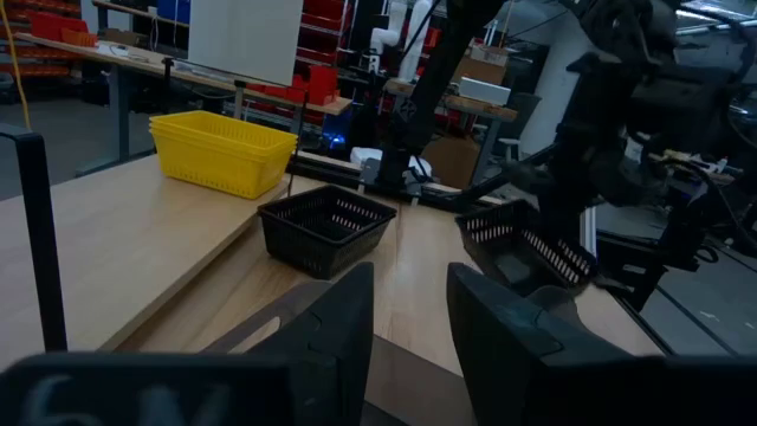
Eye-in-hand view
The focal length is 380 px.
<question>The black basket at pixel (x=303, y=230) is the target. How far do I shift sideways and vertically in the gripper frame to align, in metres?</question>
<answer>0.094 m to the left; 0.096 m down</answer>
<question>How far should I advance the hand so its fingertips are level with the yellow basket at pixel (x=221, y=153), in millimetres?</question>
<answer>364 mm</answer>
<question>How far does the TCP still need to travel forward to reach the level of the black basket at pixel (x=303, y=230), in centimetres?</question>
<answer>28.0 cm</answer>
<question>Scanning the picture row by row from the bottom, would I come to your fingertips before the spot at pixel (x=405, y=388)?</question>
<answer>no</answer>
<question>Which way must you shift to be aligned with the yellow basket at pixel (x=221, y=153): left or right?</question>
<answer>left</answer>
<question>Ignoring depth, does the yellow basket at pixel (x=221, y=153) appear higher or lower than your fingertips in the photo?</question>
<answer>higher</answer>
